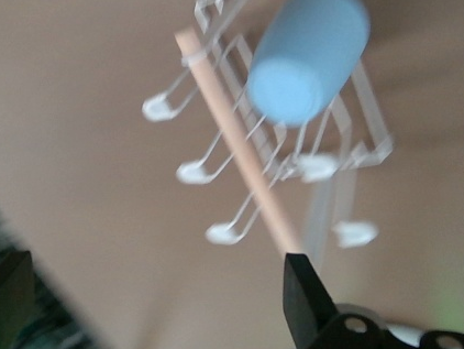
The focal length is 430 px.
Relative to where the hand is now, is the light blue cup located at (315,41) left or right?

Right

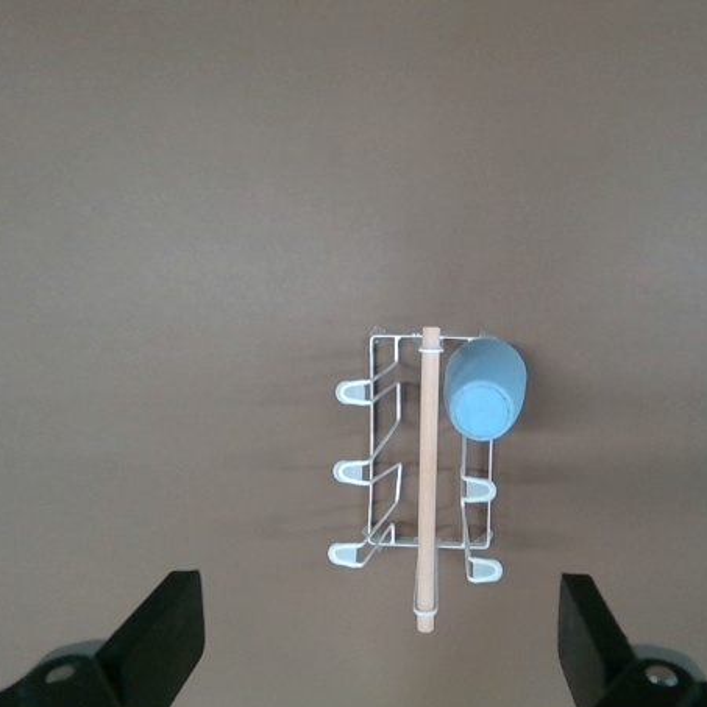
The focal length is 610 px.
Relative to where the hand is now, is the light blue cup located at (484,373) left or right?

Right

